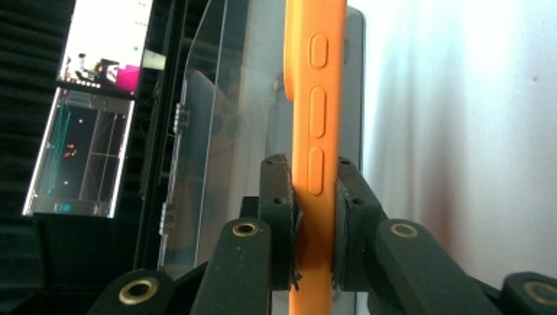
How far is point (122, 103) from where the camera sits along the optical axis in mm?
1417

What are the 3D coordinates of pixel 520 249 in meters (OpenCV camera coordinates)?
(0.090, 0.034, 0.116)

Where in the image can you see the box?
(213, 132)

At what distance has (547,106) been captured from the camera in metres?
0.115

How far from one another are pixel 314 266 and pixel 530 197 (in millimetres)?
89

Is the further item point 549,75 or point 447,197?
point 447,197

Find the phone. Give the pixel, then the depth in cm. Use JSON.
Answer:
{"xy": [319, 96], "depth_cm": 8.2}

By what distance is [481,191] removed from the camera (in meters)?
0.132

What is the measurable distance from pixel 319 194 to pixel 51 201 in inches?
59.77

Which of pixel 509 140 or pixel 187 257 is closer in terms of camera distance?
pixel 509 140

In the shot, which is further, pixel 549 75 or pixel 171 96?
pixel 171 96

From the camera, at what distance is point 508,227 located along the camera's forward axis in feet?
0.395

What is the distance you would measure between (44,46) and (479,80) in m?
2.098

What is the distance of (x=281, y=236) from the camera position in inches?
3.05

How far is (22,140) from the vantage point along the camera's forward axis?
5.157 ft

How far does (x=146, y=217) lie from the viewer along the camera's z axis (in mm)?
1044

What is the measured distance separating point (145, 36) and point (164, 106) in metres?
0.577

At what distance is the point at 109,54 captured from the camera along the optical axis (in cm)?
142.1

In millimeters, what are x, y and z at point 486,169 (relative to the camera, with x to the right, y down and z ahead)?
(87, 5, 131)
